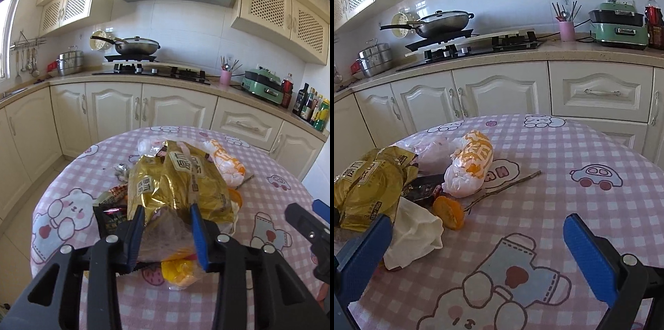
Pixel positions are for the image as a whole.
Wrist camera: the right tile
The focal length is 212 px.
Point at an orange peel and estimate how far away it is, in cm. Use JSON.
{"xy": [448, 211], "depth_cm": 20.9}
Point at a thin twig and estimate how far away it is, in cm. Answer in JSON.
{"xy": [501, 186], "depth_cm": 26.1}
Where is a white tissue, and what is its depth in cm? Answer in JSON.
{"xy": [416, 231], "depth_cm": 17.8}
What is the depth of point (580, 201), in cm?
21.1
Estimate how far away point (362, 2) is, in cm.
105.0
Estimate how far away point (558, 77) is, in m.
0.69
